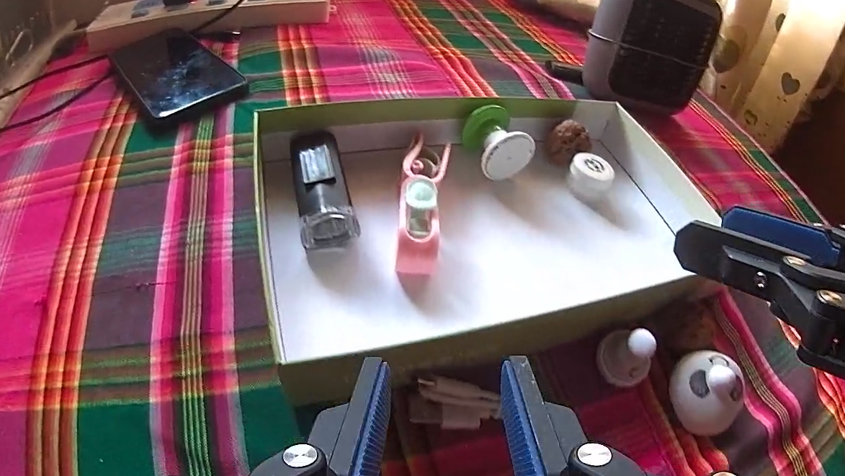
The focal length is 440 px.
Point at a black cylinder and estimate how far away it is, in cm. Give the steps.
Position in the image: (323, 193)
Opposite edges: (295, 193), (347, 186)
Size in the image = √((347 − 295)² + (193 − 186)²) = 52 px
Physical size ≈ 2.4 cm
Distance = focal length × physical size ÷ size in the image = 440 × 2.4 ÷ 52 = 20.3 cm
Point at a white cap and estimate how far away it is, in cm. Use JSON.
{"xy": [591, 177], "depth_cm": 24.7}
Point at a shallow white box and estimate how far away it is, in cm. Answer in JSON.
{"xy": [654, 172], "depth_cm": 26.5}
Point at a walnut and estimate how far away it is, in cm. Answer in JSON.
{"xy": [568, 140], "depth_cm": 26.2}
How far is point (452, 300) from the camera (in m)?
0.20
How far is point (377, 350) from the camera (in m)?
0.14
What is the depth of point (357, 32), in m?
0.37
